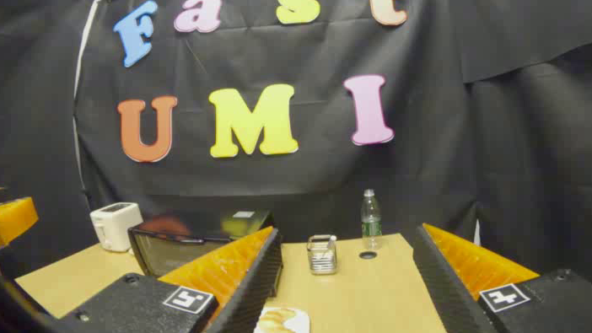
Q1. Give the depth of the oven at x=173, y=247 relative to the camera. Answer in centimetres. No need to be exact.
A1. I'd estimate 59 cm.

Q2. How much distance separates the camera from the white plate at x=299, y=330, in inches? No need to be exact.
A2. Approximately 18 in.

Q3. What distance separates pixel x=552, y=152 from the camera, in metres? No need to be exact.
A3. 0.53 m from the camera.

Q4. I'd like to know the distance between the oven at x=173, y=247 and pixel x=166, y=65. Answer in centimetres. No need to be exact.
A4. I'd say 94 cm.

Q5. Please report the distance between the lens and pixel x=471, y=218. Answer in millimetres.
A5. Close to 927 mm.

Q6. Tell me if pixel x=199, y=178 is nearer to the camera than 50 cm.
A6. No

